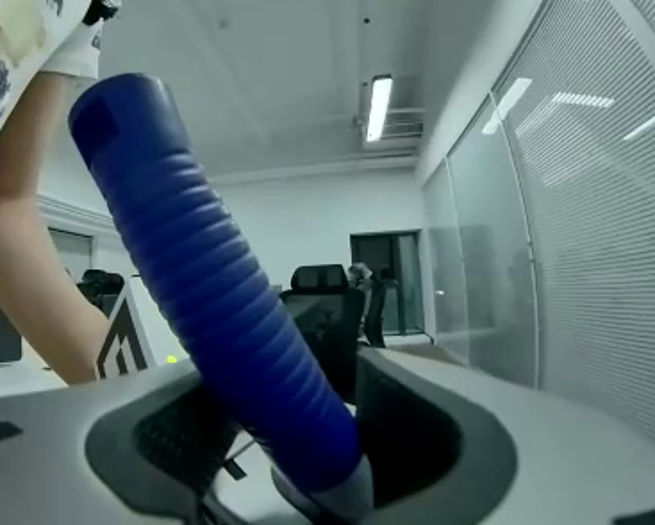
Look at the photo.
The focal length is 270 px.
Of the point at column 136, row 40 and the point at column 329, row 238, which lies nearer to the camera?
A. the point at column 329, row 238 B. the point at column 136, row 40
B. the point at column 136, row 40
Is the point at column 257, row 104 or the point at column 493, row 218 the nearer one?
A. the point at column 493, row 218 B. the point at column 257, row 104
A. the point at column 493, row 218
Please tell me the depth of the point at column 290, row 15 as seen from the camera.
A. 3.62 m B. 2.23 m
B. 2.23 m
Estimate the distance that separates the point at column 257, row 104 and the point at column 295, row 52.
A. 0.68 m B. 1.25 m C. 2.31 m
B. 1.25 m
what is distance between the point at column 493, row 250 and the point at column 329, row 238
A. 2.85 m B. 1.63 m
A. 2.85 m
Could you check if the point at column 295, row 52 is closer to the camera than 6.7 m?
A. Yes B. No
A. Yes
